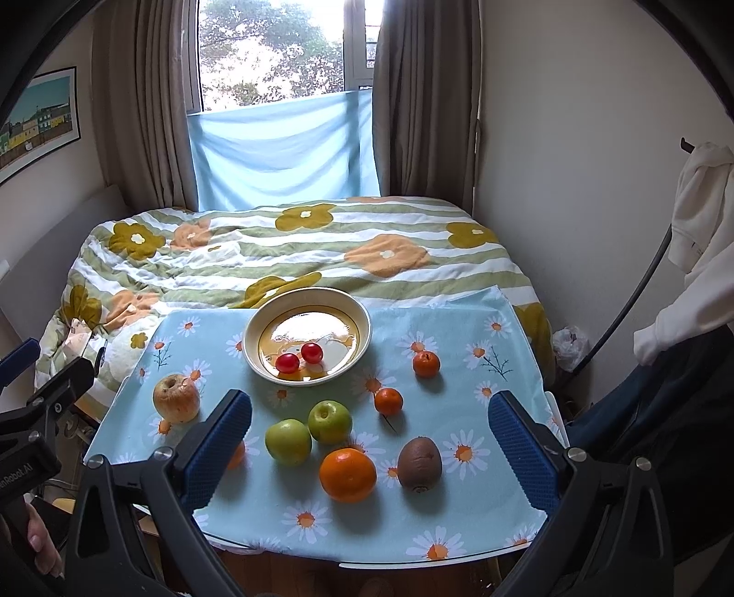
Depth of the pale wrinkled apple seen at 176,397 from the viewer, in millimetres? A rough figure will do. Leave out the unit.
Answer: 293
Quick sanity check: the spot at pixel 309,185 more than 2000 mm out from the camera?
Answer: No.
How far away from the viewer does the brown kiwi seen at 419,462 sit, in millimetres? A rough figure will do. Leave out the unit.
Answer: 265
